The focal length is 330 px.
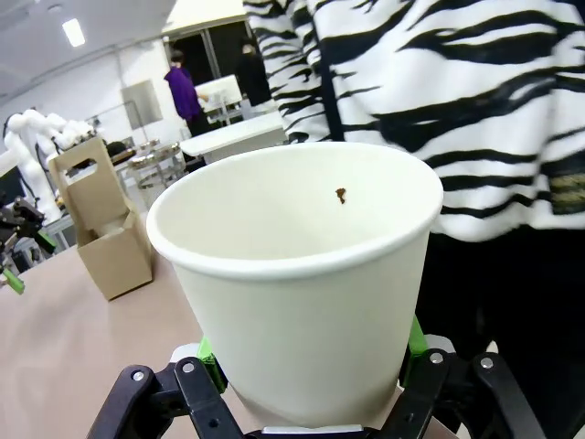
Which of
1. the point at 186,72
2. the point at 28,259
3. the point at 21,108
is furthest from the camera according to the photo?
the point at 21,108

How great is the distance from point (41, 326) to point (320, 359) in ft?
1.800

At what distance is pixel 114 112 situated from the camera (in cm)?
486.8

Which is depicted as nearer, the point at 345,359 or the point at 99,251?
the point at 345,359

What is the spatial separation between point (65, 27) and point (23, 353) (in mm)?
4024

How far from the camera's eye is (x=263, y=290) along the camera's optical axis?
65 mm

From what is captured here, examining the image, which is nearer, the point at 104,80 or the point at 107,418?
the point at 107,418

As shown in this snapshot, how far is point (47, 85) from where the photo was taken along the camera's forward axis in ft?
13.708

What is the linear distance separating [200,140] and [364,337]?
181.8 centimetres

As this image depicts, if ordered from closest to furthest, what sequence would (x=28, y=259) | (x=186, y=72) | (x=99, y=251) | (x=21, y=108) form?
(x=99, y=251)
(x=28, y=259)
(x=186, y=72)
(x=21, y=108)

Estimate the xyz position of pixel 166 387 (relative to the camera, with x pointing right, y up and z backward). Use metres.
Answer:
(-0.040, -0.051, -0.091)

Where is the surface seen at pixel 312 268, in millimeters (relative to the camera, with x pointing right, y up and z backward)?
(4, -8, -61)

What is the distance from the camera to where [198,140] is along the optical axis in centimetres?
175.6

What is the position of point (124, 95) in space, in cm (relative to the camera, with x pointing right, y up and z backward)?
(-284.5, 222.0, -483.0)

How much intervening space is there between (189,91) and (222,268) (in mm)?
4011

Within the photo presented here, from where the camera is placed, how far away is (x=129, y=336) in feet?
1.161

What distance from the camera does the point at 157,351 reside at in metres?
0.319

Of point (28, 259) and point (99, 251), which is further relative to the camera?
point (28, 259)

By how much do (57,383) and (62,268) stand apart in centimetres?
40.2

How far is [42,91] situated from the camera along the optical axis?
164.27 inches

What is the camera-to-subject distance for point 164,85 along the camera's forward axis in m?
5.084

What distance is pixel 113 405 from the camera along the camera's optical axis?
0.077 m

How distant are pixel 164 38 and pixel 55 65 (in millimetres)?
1981
